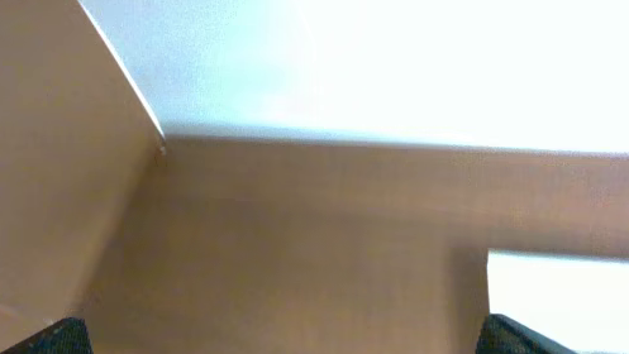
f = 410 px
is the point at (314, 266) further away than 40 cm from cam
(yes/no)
Yes.
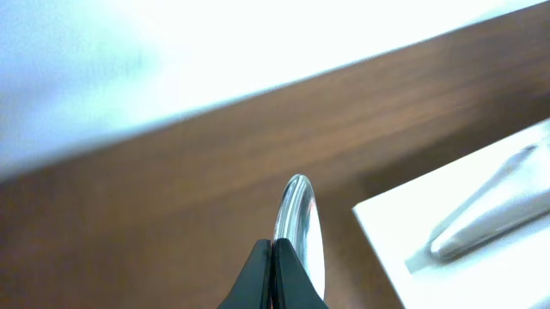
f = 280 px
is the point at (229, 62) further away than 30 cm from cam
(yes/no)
Yes.
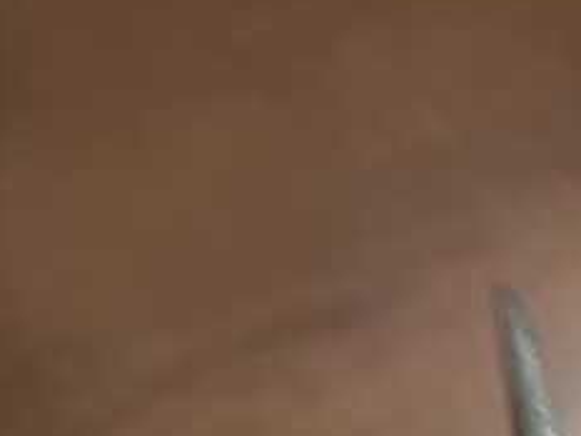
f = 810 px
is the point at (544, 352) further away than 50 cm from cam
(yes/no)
No.
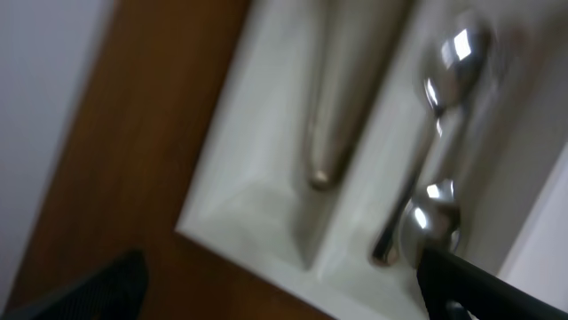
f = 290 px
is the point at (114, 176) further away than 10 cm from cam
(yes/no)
Yes.
